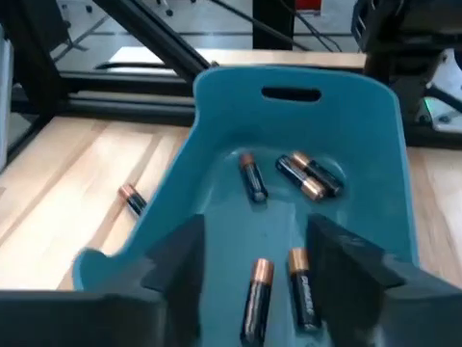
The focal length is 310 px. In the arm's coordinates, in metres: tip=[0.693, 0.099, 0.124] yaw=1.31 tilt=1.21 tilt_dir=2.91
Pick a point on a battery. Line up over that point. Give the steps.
Battery: at (306, 164)
Spot straight below the gripper: (257, 338)
Offset right in the picture ≈ 0.051 m
Offset up in the picture ≈ 0.128 m
Picture right, in the arm's axes = (cos(yaw), sin(yaw)) = (cos(1.31), sin(1.31)) = (0.258, 0.966)
Picture up, in the arm's axes = (-sin(yaw), cos(yaw)) = (-0.966, 0.258)
Move = offset right × picture right + offset up × picture up = 0.051 × (0.258, 0.966) + 0.128 × (-0.966, 0.258) = (-0.110, 0.082) m
Target = tip + move = (0.693, 0.099) + (-0.110, 0.082) = (0.583, 0.181) m
Length of the move = √((-0.110)² + 0.082²) = 0.137 m
Lined up before moving (within 0.02 m)? 0.137 ≥ 0.02, so no
